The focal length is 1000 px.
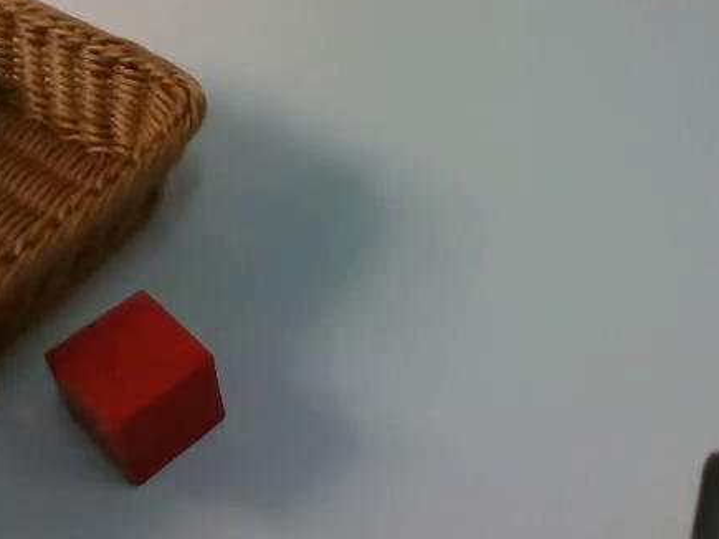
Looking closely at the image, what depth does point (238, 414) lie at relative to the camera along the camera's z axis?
46.7 centimetres

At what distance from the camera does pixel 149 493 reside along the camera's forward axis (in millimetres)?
442

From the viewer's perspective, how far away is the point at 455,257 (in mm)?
524

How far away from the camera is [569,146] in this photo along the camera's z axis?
575 millimetres

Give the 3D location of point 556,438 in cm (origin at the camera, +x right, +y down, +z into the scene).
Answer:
(8.9, 7.7, 45.5)

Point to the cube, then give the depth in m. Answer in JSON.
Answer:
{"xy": [136, 386], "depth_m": 0.416}

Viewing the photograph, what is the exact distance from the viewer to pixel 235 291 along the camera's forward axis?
0.512 meters

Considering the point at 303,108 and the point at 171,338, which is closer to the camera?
the point at 171,338

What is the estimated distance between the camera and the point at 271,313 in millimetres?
503

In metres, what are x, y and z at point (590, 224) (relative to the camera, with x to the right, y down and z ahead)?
(0.124, -0.024, 0.537)

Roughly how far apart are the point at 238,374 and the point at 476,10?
0.313m

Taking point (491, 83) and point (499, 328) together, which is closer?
point (499, 328)

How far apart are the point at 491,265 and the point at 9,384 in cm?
24.2

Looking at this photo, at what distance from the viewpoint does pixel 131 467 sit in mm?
432

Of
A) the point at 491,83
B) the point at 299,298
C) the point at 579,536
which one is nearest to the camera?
the point at 579,536

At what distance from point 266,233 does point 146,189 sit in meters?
0.072

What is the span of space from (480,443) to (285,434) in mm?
88

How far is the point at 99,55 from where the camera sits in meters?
0.536
